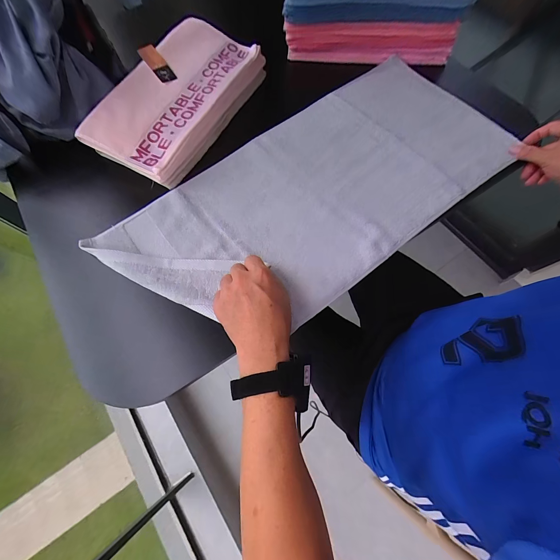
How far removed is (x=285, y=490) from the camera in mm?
242

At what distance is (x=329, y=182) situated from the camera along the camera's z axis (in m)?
0.481

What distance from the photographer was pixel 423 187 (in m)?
0.472

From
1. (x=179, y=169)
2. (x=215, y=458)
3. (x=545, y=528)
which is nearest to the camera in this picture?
(x=545, y=528)

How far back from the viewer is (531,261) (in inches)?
45.10

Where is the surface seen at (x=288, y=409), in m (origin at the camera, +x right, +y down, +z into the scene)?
(0.008, 0.133, 0.278)

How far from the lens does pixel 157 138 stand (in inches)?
18.21

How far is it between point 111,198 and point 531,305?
29.79 inches

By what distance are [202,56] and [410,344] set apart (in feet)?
2.365

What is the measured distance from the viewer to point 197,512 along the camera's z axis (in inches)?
31.42

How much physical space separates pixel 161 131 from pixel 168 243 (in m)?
0.198

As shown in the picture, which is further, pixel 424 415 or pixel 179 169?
pixel 179 169

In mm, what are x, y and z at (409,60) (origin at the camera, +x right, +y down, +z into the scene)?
(292, -495, 611)

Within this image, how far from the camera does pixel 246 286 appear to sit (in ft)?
1.072

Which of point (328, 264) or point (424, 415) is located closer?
point (424, 415)

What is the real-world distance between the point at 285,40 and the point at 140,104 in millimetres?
325

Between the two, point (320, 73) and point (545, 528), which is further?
point (320, 73)

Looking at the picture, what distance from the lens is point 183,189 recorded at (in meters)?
0.473

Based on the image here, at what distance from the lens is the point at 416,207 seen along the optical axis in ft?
1.495

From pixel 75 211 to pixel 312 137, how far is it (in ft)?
1.833

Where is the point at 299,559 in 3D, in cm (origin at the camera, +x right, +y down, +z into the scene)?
(1.5, 22.2, 21.4)

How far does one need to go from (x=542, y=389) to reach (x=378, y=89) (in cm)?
60.9

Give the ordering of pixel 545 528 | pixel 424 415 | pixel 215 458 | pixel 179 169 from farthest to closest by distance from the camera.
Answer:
pixel 215 458
pixel 179 169
pixel 424 415
pixel 545 528
